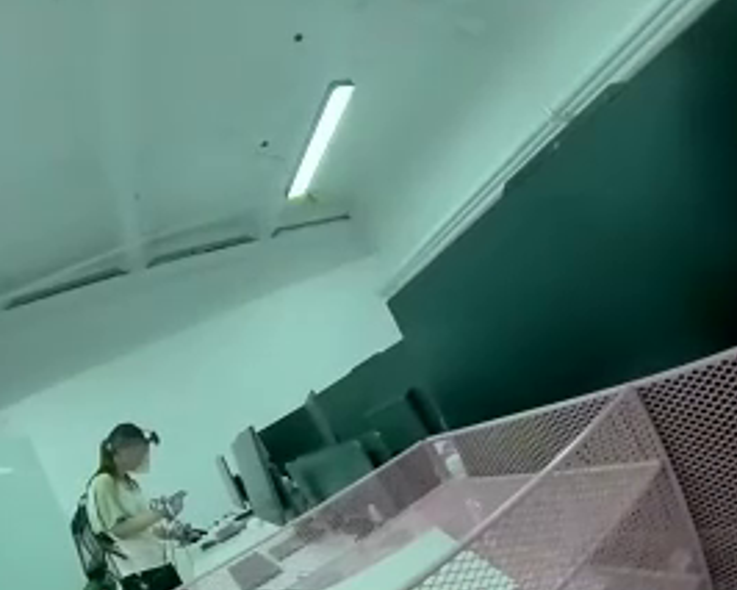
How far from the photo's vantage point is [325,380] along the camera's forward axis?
383.5 centimetres

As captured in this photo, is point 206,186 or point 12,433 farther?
point 206,186

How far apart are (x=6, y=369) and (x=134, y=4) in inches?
116.74

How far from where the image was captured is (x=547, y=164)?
1.002ft

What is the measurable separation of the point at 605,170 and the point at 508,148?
11.023 feet

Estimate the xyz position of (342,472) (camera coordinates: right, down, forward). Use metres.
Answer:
(-0.069, 0.540, 1.207)

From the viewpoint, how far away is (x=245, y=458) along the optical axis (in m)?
1.34

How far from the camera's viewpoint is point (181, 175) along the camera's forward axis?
3243mm

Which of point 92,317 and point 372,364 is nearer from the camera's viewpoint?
point 372,364

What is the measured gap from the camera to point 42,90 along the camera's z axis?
6.323ft

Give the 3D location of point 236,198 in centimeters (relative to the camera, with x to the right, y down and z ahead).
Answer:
(-123.4, -96.1, 391.1)

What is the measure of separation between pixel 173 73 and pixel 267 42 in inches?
26.08

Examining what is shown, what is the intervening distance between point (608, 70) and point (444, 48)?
1.34 metres

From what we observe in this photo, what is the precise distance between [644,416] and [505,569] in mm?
121

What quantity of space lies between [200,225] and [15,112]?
202.9cm

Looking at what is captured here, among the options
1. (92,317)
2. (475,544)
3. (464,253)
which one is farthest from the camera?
(92,317)

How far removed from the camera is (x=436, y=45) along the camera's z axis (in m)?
3.37

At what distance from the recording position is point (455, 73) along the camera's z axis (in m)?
3.38

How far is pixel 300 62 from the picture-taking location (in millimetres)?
2953

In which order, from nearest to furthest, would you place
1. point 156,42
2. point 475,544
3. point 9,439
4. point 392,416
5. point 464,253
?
point 475,544 → point 464,253 → point 392,416 → point 156,42 → point 9,439

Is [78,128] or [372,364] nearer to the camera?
[372,364]

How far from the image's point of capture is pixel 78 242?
10.139ft

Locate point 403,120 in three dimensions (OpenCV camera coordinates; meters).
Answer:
(0.349, -1.630, 3.926)
